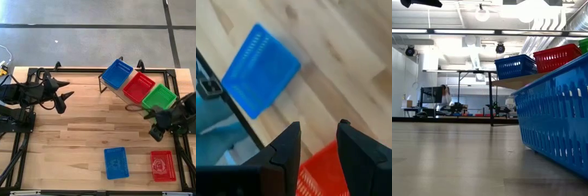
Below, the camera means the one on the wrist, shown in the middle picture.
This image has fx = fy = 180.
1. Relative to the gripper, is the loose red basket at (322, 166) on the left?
no
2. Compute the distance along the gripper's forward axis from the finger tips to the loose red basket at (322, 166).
approx. 20.2 centimeters
